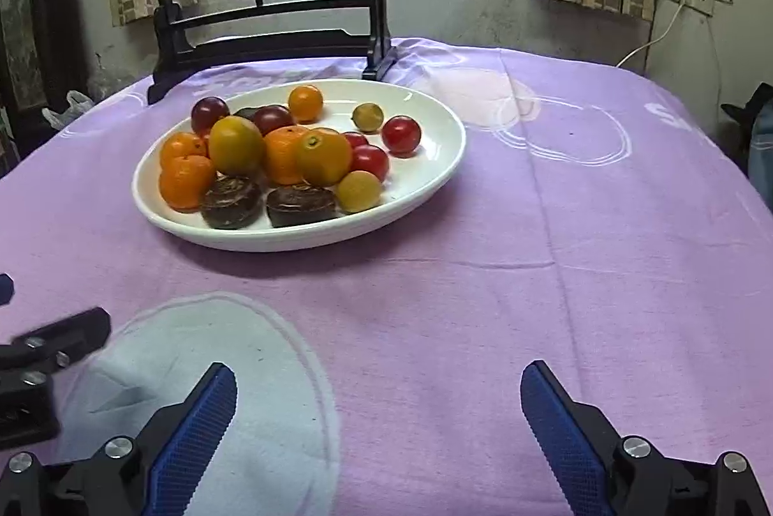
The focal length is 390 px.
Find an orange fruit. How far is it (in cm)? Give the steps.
Position in the image: (322, 151)
Opposite edges: (296, 158), (351, 158)
Span in the image = 351 - 296 = 55 px
Actual span ~ 3.5 cm
Depth = focal length * actual span / span in the image = 390 * 3.5 / 55 = 24.8 cm
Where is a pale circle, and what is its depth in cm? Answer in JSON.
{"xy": [258, 511], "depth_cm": 12.5}
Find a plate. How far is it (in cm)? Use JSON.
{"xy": [432, 151], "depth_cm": 29.7}
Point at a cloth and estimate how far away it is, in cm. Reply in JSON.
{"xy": [382, 503], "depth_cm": 12.9}
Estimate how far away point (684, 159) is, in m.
0.304
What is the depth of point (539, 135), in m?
0.332
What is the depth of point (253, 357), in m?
0.181
